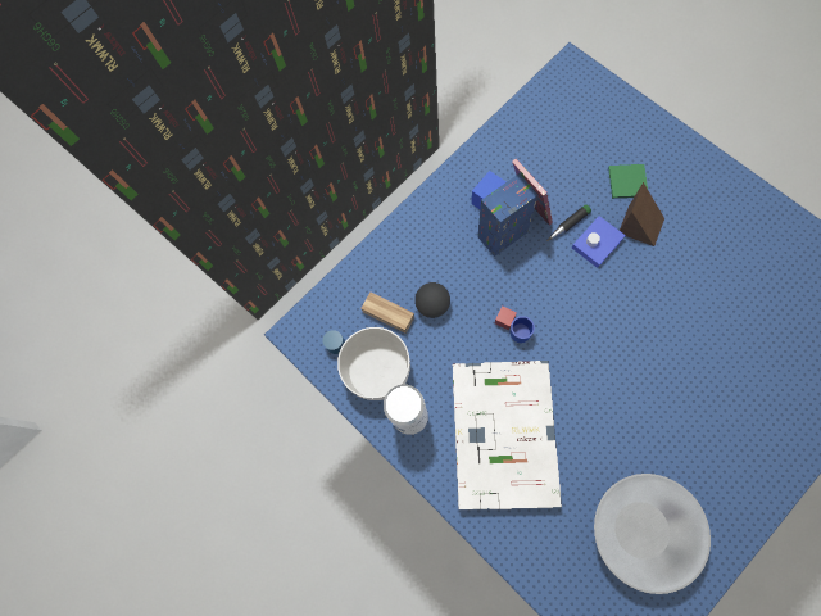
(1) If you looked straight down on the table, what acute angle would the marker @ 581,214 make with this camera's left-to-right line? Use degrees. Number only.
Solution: 38
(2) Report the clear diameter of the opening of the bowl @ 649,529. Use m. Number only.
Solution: 0.143
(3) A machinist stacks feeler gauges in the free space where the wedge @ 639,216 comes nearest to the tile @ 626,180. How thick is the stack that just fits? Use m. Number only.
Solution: 0.014
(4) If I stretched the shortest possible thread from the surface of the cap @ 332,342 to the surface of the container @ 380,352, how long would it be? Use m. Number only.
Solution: 0.012
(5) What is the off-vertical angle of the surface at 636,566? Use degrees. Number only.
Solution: 47
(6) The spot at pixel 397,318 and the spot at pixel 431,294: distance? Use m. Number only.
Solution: 0.069
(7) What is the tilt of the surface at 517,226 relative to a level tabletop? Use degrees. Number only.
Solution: 90
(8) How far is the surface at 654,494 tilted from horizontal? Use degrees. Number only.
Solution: 44
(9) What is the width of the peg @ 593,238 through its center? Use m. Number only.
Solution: 0.018
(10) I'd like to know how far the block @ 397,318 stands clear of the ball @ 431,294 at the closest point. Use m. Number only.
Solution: 0.007
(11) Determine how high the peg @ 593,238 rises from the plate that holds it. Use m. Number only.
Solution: 0.015
